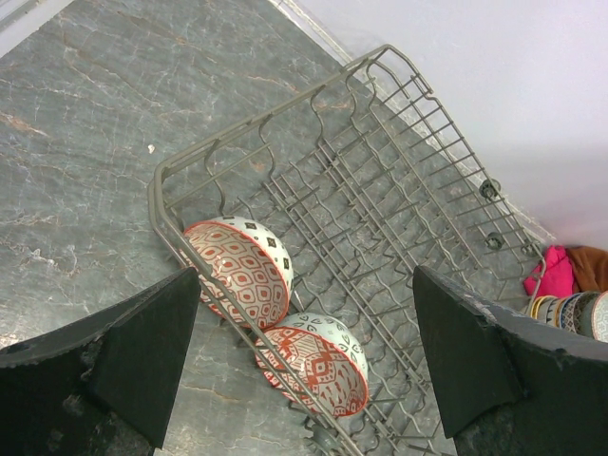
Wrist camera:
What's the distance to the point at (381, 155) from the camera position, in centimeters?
59.8
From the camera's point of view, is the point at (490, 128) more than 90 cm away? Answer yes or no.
No.
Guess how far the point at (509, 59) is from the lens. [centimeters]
52.6
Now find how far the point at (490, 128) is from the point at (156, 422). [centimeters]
66.7
